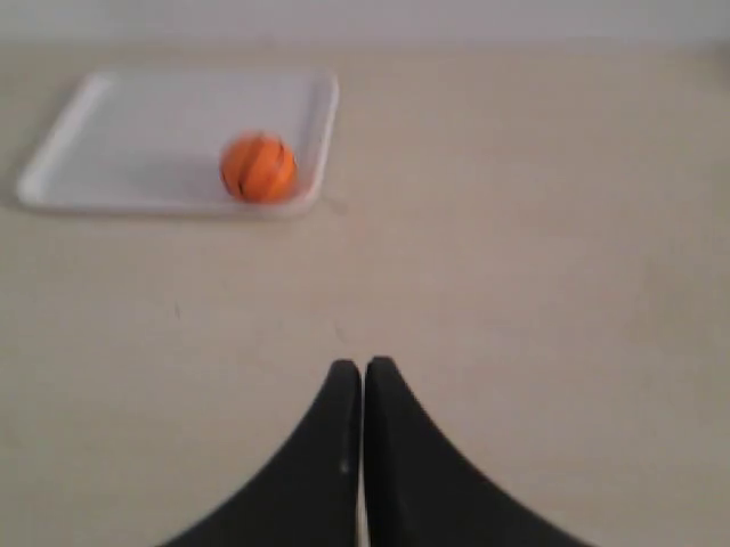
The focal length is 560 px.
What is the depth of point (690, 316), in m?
0.39
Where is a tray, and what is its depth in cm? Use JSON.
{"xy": [127, 141], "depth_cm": 56.9}
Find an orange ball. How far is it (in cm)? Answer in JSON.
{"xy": [259, 168], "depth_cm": 43.2}
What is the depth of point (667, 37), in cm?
56.2
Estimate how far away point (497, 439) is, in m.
0.34
